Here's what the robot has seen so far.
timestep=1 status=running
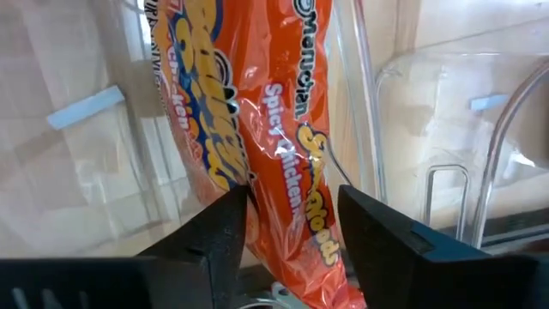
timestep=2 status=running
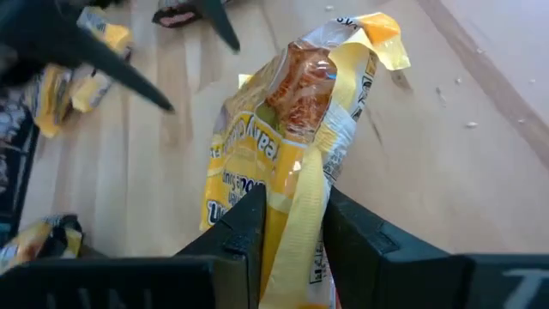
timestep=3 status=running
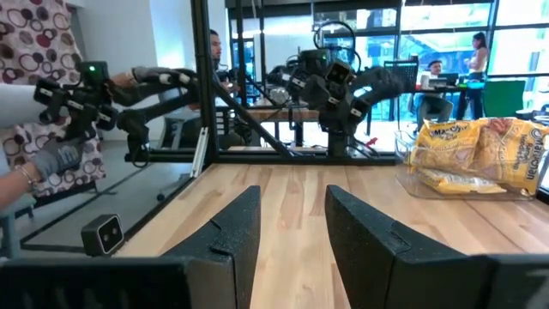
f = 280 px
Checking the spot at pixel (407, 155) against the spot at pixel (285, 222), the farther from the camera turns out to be the spot at pixel (407, 155).
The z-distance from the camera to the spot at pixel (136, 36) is 129.7 inches.
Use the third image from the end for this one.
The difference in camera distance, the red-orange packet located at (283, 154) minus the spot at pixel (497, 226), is -7.6 inches.
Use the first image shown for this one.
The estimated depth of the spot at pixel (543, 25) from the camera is 8.2 inches.
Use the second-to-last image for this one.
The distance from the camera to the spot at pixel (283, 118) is 3.8 inches.
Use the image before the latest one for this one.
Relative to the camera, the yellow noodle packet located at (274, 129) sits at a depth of 4.0 inches.
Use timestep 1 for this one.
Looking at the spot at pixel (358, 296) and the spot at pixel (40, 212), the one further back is the spot at pixel (40, 212).
